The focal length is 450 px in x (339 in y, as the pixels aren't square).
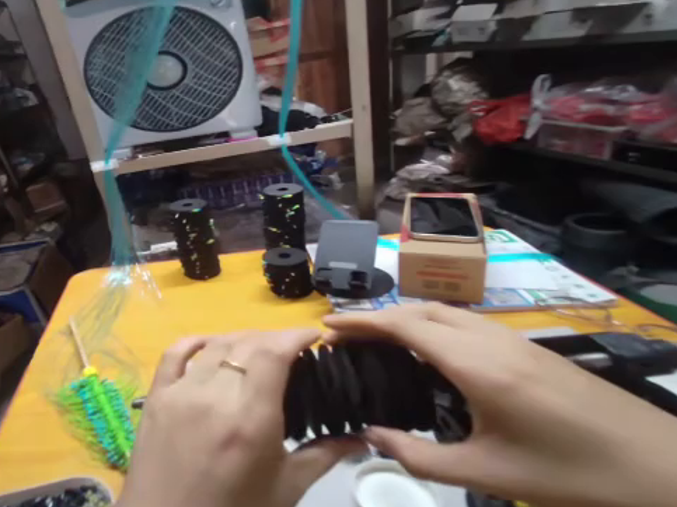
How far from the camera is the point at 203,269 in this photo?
2.156ft

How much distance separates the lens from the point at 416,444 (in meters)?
0.254

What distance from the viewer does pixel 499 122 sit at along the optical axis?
1661 millimetres

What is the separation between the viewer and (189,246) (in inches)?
24.59

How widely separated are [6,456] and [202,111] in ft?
2.218

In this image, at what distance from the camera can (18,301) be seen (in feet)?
3.692

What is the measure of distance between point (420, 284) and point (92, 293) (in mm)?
438

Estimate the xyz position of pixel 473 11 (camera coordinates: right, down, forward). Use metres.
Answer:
(0.417, -1.005, 1.539)

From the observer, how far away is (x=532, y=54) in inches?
59.36

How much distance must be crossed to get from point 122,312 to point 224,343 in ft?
1.267

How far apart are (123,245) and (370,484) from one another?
49.6cm

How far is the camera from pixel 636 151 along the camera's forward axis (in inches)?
57.34

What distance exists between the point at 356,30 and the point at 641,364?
613 mm

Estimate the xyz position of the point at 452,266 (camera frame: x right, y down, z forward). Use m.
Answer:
(0.112, 0.014, 0.590)

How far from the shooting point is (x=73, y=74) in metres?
0.538

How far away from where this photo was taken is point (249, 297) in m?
0.628

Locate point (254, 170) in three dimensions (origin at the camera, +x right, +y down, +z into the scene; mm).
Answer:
(-175, -245, 1016)
